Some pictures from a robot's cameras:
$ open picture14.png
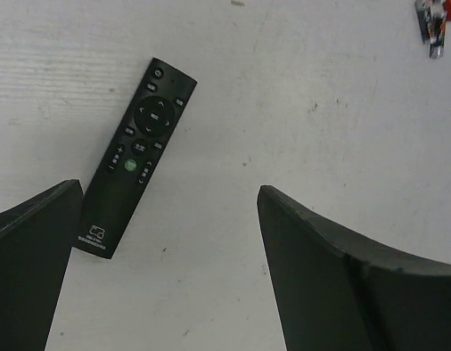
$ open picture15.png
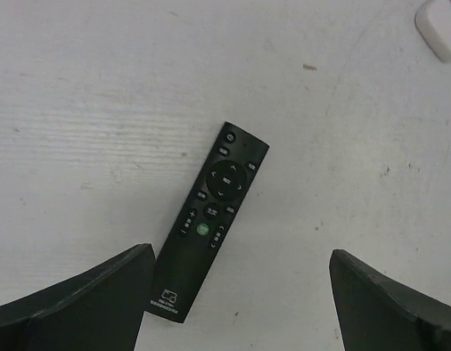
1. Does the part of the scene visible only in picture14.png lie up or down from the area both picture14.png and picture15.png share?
Down
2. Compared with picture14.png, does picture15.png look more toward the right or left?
Left
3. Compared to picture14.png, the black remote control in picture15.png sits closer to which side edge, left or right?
Right
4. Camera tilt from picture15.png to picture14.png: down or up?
Down
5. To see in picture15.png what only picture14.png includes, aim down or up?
Down
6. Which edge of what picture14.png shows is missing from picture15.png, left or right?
Right
